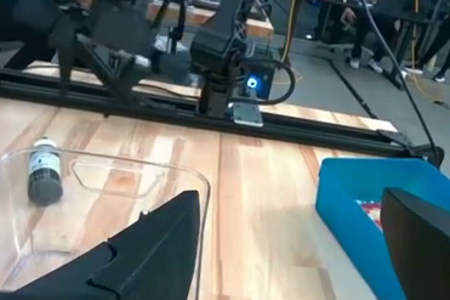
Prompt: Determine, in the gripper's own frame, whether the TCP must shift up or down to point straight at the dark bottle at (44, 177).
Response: Go down.

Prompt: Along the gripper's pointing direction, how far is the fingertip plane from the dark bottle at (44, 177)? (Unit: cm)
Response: Around 27.8 cm to go.

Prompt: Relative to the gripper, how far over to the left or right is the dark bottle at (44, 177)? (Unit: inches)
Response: Roughly 9.6 in to the left.

